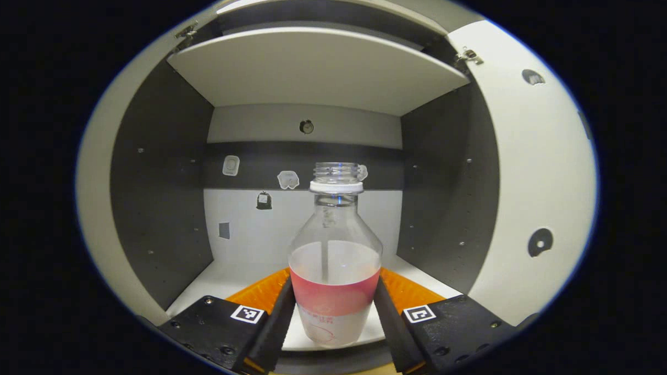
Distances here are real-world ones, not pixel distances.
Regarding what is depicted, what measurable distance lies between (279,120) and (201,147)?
0.610ft

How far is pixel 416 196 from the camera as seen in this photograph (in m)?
0.364

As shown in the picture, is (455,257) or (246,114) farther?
(246,114)

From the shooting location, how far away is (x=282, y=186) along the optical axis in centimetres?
35.4

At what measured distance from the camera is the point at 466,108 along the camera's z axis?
0.674ft

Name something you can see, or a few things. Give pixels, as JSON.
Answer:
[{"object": "cabinet", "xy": [533, 171]}]

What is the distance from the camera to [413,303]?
0.074 m

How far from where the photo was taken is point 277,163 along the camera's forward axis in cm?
35.0

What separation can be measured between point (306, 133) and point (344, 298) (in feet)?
1.159

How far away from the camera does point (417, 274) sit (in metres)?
0.304

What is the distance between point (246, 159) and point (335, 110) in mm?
233

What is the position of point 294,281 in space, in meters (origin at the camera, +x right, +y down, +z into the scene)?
(-0.025, 0.069, 0.097)

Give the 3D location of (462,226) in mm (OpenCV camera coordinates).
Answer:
(215, 73, 228)

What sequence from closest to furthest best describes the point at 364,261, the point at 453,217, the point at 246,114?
the point at 364,261
the point at 453,217
the point at 246,114

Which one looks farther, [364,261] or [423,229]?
[423,229]

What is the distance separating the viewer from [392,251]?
42.2 centimetres

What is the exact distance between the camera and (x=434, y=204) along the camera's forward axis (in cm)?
30.7
